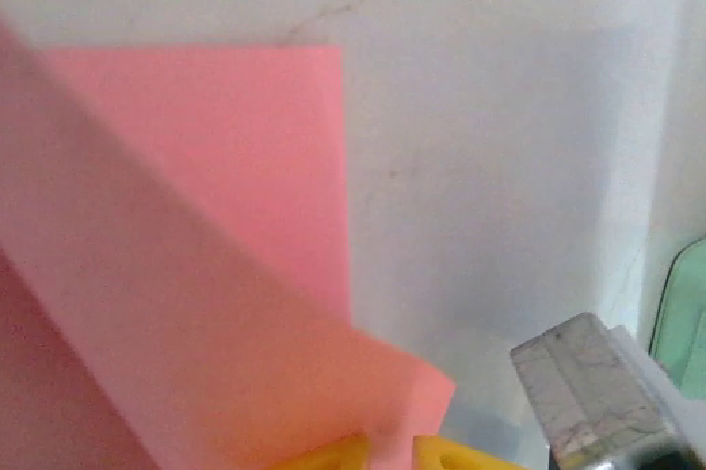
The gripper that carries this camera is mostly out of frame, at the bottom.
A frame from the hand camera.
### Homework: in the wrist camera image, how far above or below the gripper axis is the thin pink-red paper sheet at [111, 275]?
Up: 37 millimetres.

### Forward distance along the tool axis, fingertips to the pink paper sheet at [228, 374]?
5 millimetres.

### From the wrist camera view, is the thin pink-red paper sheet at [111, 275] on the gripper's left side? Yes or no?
Yes.

